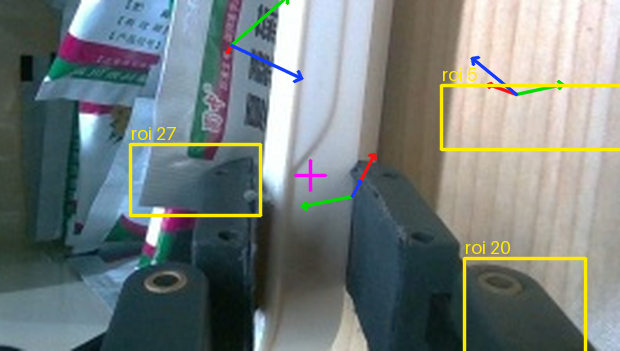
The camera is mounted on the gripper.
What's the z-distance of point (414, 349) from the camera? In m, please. 0.079 m
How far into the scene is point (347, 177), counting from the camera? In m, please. 0.099 m
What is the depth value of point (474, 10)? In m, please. 0.138 m
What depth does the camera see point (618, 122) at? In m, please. 0.107 m
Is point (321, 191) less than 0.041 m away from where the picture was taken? No
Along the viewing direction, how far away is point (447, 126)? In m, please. 0.141 m
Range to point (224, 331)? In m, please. 0.077 m
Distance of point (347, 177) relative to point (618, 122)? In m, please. 0.055 m
